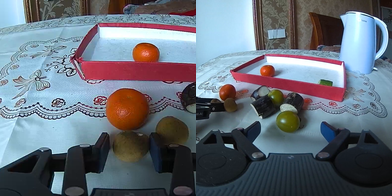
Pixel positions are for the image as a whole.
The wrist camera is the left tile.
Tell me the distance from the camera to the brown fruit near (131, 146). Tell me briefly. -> The brown fruit near (131, 146) sits about 5.6 in away.
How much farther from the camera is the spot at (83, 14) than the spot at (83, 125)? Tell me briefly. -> Around 34.5 in deeper.
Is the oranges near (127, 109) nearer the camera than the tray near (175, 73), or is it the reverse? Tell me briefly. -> That would be the oranges.
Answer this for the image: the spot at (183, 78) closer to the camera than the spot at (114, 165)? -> no
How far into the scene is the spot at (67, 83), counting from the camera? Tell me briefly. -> I'd say 10.4 in.
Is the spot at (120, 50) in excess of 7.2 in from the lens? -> yes
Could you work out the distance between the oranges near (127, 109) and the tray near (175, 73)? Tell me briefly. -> It's about 4.5 in.
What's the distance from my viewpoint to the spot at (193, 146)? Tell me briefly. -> Maybe 6.2 in.
